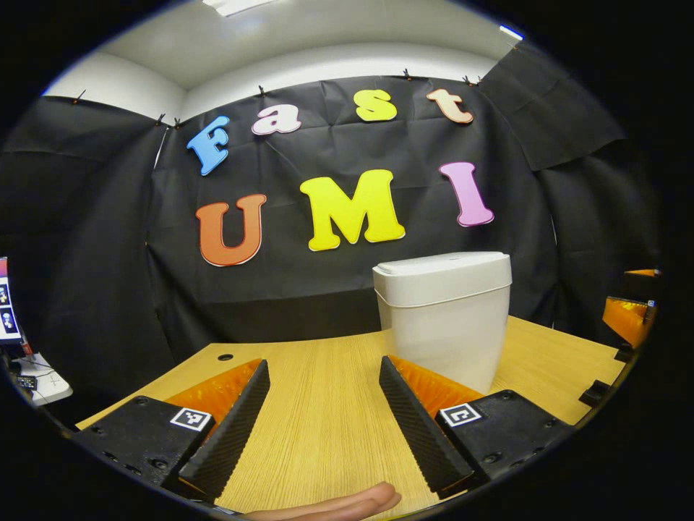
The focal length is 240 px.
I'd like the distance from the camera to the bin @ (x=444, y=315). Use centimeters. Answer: Approximately 26 centimeters.
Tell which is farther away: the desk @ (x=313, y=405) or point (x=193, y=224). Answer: Point (x=193, y=224).
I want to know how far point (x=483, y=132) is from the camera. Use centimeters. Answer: Approximately 74 centimeters.
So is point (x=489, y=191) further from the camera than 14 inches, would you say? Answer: Yes.
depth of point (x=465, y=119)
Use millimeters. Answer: Approximately 754 millimeters.
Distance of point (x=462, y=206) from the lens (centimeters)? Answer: Approximately 75 centimeters.
